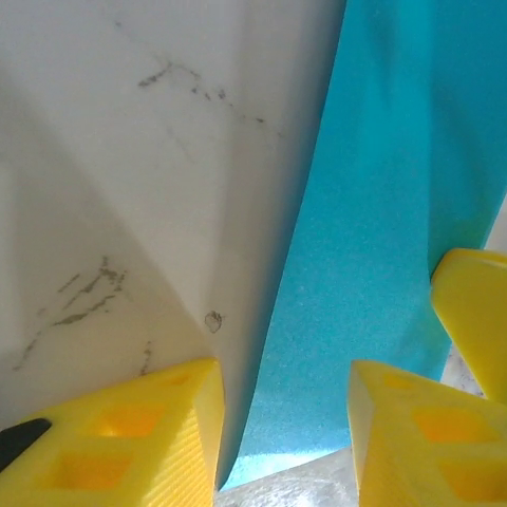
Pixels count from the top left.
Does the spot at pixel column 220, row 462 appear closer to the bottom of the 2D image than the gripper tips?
Yep.

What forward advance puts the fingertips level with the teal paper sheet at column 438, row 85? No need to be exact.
2 in.

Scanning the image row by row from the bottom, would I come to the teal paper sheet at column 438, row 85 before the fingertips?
Nope.

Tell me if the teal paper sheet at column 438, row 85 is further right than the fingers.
Yep.

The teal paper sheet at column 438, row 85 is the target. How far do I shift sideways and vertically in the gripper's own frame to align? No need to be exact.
Right by 2 in / up by 2 in.

